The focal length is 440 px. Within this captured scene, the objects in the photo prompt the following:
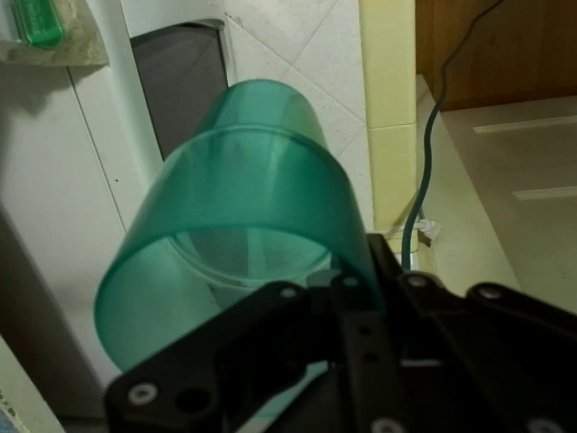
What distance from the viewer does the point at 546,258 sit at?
0.73 meters

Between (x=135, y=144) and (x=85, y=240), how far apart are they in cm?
8.9

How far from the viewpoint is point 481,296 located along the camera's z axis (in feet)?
0.40

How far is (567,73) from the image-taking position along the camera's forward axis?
1248 mm

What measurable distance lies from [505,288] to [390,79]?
0.39 meters

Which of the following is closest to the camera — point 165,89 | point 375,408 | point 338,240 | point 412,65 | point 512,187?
point 375,408

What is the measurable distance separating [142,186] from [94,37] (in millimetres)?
91

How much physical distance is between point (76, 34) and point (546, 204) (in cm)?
88.7

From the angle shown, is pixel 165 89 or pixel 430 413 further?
pixel 165 89

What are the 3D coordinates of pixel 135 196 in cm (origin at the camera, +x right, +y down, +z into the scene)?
(-10.0, -1.3, 28.6)

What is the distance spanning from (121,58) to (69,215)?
0.12 meters

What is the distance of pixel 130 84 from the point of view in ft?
0.85

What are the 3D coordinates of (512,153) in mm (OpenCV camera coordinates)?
(526, -148, 1052)

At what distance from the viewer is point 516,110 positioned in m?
1.25

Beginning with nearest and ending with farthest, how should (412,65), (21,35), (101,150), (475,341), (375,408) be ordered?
(375,408)
(475,341)
(21,35)
(101,150)
(412,65)

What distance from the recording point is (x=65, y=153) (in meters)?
0.27

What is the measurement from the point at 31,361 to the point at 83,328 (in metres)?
0.08

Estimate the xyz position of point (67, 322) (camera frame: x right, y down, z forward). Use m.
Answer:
(-0.183, 0.088, 0.360)

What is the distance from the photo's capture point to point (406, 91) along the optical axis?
1.567ft

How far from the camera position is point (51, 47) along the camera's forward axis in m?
0.21

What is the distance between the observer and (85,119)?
261mm

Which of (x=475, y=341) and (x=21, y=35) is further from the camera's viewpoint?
(x=21, y=35)

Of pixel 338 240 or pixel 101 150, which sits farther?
pixel 101 150
